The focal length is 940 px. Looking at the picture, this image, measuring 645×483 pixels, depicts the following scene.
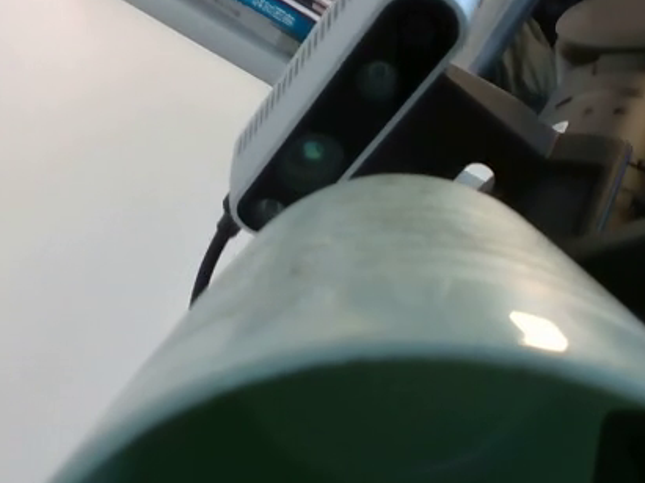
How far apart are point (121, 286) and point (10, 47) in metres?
0.280

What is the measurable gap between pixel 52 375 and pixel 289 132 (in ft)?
1.034

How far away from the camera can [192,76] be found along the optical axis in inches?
34.35

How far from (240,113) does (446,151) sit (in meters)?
0.632

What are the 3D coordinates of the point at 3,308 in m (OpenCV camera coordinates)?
(-0.175, 0.037, 0.521)

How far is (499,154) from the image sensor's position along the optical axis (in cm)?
24.2

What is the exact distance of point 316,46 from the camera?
0.764ft

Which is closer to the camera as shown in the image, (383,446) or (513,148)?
(383,446)

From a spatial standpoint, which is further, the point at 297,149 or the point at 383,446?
the point at 297,149

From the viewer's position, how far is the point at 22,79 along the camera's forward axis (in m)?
0.724

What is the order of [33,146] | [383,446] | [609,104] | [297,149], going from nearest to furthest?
[383,446], [297,149], [609,104], [33,146]

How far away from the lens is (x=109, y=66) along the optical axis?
0.809m

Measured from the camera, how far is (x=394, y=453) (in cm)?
17.5

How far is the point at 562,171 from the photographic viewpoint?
0.233 m

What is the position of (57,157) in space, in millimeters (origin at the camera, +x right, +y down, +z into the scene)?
(-186, -59, 663)

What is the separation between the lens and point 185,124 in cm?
79.1

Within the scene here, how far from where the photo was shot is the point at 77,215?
62.0 cm

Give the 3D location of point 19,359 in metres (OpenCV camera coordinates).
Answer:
(-0.159, 0.062, 0.495)

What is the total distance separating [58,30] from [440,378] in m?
0.724

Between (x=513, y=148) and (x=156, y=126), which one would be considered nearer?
(x=513, y=148)

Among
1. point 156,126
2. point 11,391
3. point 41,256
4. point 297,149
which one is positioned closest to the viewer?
point 297,149
